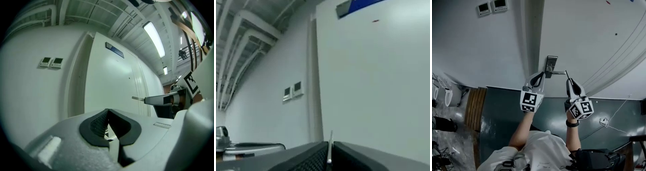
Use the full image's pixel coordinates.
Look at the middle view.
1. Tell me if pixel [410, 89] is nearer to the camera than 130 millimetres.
no
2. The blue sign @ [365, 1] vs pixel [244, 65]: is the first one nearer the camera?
yes
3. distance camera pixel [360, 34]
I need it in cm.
I'd say 37.2 centimetres.
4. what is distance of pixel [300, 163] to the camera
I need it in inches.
It's roughly 2.3 inches from the lens.
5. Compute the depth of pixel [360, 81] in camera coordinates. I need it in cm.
32.3 centimetres.
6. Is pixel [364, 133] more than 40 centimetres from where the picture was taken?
no
